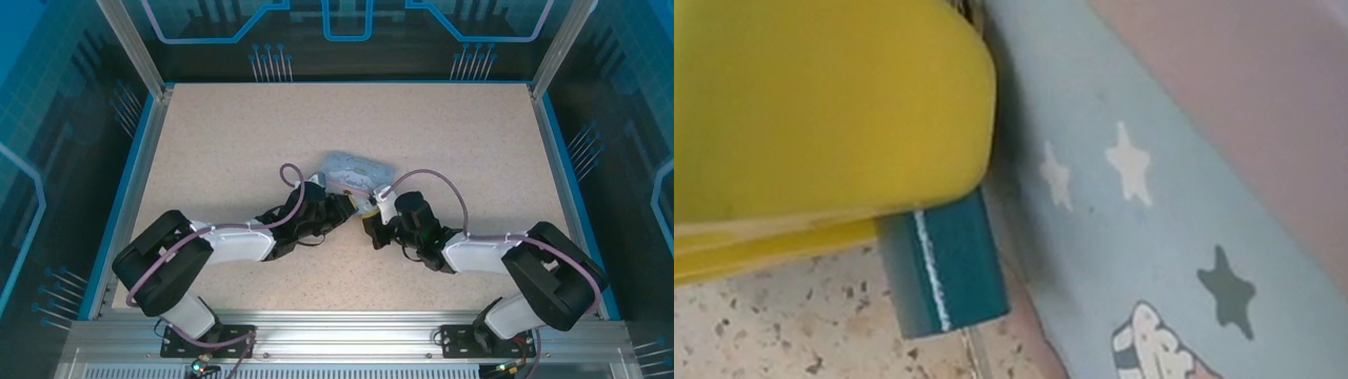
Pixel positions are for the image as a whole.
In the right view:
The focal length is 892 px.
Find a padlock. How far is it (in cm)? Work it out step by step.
Pixel: (947, 270)
Opposite edges: (890, 283), (997, 253)
Apparent size = √((997 − 890)² + (283 − 253)²) = 111 px
Physical size ≈ 1.1 cm
Depth = focal length × physical size ÷ apparent size = 892 × 1.1 ÷ 111 = 8.8 cm
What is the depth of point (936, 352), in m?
0.17
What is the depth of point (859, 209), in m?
0.07
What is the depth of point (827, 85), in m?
0.07
